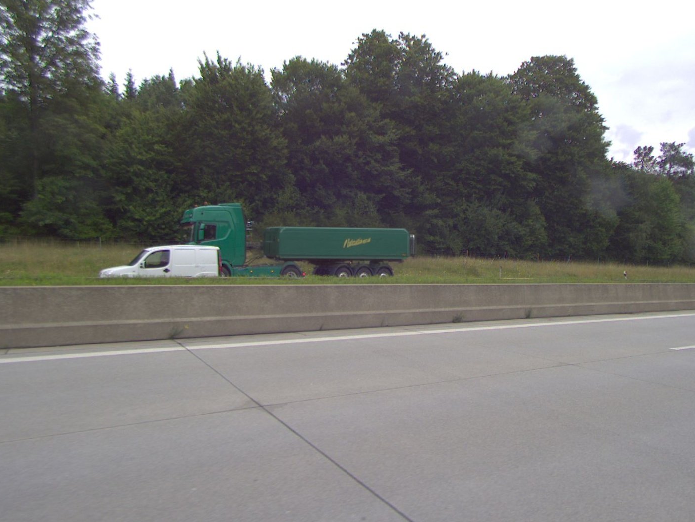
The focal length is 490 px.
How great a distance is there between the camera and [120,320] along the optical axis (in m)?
9.05

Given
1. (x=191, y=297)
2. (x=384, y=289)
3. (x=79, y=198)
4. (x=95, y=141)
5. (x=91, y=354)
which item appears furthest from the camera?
(x=95, y=141)

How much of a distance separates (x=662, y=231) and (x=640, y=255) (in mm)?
4851

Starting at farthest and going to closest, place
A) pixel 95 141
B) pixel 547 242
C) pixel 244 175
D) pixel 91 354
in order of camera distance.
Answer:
pixel 547 242 → pixel 244 175 → pixel 95 141 → pixel 91 354

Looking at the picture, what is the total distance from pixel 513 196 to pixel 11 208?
173ft

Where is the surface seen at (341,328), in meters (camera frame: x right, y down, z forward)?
(-0.12, 1.37, 10.37)

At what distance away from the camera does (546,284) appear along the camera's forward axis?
15.1 metres

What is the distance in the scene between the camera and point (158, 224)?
146 ft

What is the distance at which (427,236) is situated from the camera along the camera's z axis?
179 ft

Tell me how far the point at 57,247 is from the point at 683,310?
3434 cm

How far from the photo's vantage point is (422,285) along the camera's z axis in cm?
1269

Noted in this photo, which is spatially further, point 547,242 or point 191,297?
point 547,242

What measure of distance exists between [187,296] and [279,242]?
15.5m

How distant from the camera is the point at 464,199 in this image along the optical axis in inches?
2283

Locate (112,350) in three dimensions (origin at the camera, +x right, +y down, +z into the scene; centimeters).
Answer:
(-372, 136, 777)

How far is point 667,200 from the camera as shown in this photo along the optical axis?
72.7 m

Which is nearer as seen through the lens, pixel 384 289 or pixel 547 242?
pixel 384 289

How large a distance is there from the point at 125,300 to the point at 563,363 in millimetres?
7610

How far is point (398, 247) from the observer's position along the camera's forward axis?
91.2ft

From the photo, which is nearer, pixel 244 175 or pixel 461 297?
pixel 461 297

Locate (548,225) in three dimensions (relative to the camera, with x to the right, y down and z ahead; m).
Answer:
(27.00, -4.60, 65.70)

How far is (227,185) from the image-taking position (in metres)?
45.9

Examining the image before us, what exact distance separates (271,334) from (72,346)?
3.36 metres
